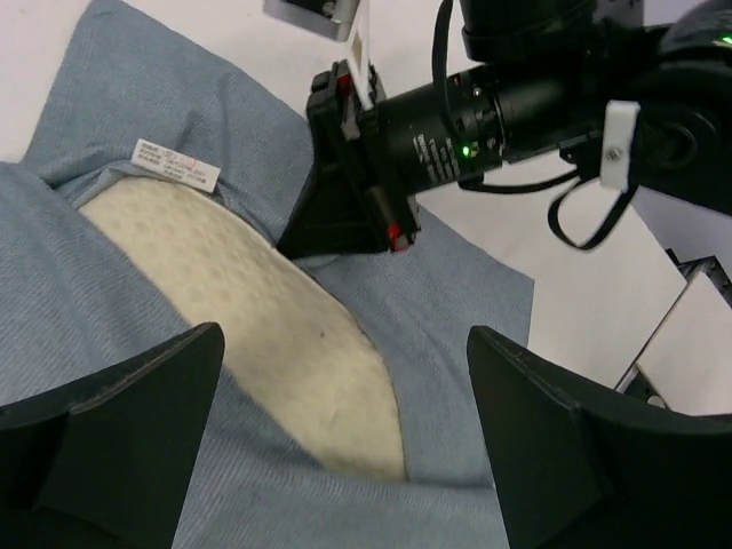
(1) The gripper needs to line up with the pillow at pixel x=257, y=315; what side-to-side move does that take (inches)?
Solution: Left: 2.4 in.
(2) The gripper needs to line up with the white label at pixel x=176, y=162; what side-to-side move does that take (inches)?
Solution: Left: 4.6 in.
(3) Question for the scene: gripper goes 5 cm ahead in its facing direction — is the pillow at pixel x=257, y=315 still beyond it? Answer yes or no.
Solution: Yes.
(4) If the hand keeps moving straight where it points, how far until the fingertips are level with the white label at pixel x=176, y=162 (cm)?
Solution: Approximately 16.5 cm.
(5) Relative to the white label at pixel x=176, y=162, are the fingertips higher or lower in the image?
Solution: Lower.
